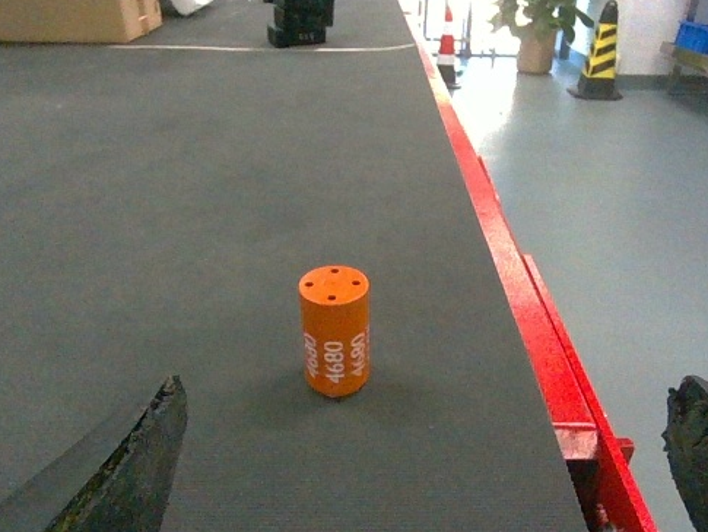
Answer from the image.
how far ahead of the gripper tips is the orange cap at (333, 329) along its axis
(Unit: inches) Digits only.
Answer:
8.5
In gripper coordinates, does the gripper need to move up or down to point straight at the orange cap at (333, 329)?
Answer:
down
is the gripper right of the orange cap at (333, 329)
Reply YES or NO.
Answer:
YES.
